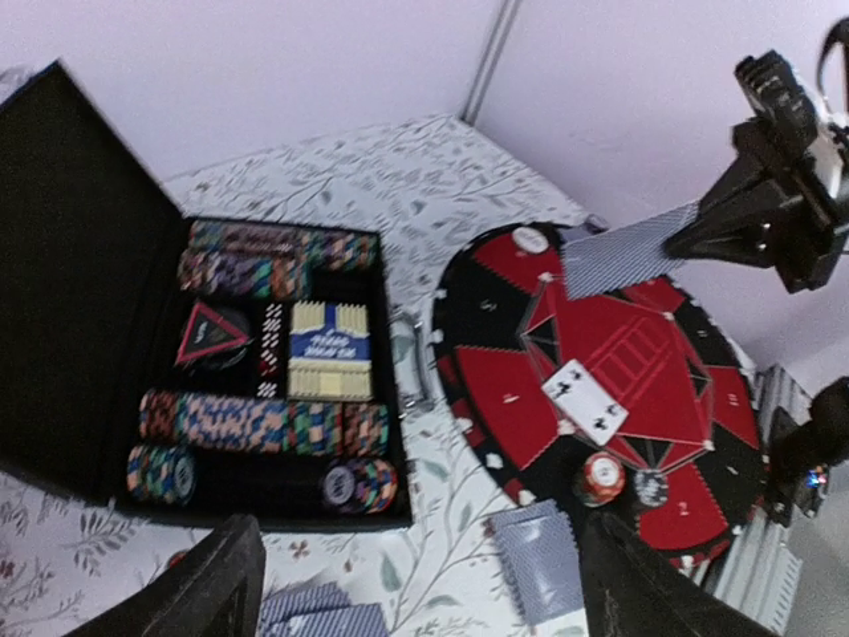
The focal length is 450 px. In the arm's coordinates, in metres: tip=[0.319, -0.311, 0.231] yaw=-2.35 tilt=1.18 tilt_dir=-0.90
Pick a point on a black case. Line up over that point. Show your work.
Black case: at (96, 305)
Spot straight below the gripper: (329, 602)
Error right in the picture ≈ -0.205 m
Error up in the picture ≈ 0.166 m
Picture right, in the arm's axes = (cos(yaw), sin(yaw)) = (cos(-2.35), sin(-2.35)) = (-0.703, -0.711)
Picture up, in the arm's axes = (-sin(yaw), cos(yaw)) = (0.711, -0.703)
Move = error right × picture right + error up × picture up = -0.205 × (-0.703, -0.711) + 0.166 × (0.711, -0.703) = (0.262, 0.029) m
Goal = tip + move = (0.319, -0.311) + (0.262, 0.029) = (0.581, -0.282) m
Length of the move = √(0.262² + 0.029²) = 0.264 m
Lined up to begin with (within 0.02 m)? 0.264 ≥ 0.02, so no
